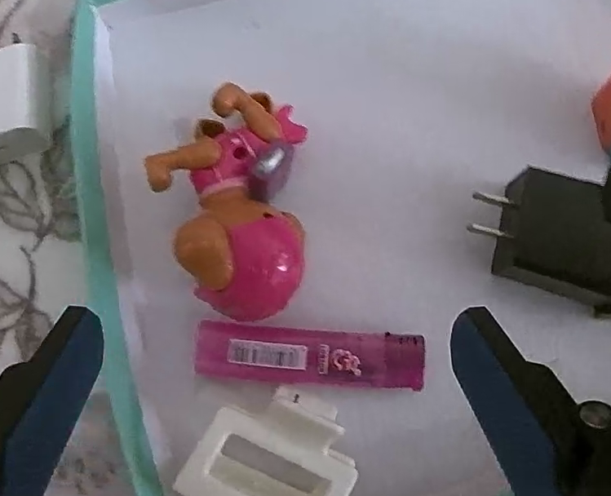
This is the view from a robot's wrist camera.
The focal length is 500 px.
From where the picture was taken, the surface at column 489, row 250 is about 0.186 m away.
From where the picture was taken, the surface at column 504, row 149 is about 0.192 m away.
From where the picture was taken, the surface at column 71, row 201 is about 0.188 m away.
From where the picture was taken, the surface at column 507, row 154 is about 0.192 m away.
